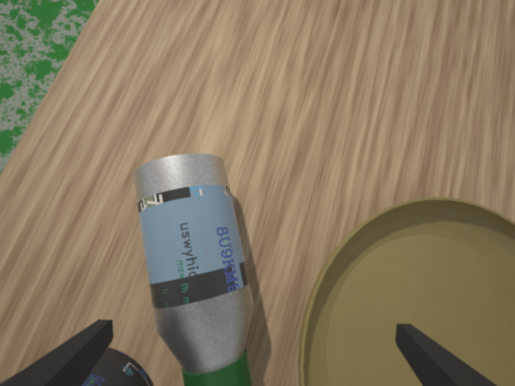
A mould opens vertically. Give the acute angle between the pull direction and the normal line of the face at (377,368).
0 degrees
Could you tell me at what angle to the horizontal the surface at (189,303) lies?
12 degrees
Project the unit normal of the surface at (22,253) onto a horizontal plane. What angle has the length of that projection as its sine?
0 degrees
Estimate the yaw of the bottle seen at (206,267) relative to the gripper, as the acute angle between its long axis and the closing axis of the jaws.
76 degrees
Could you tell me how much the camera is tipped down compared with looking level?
75 degrees
